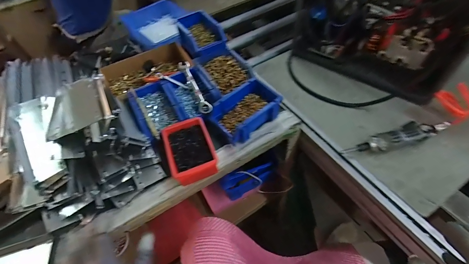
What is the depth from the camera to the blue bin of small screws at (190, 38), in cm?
70.2
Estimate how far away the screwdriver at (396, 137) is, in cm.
55.1
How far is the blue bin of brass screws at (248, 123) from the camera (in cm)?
57.3
